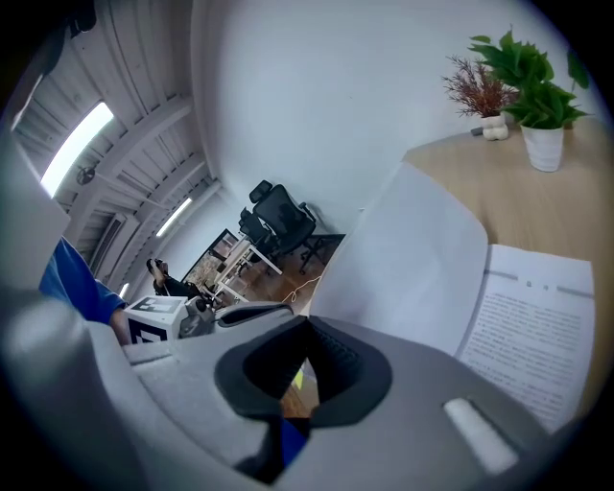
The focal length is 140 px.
[request] Do you think the spot at pixel (286, 193) or the spot at pixel (247, 245) is closer to the camera?
[reply] the spot at pixel (286, 193)
[request] From the camera's point of view, is the spot at pixel (185, 151) more than 150 centimetres away?
[reply] yep
[request] Looking at this photo, what's the depth of the spot at pixel (312, 210)? Don't use digits.
[reply] one hundred eighty-one centimetres
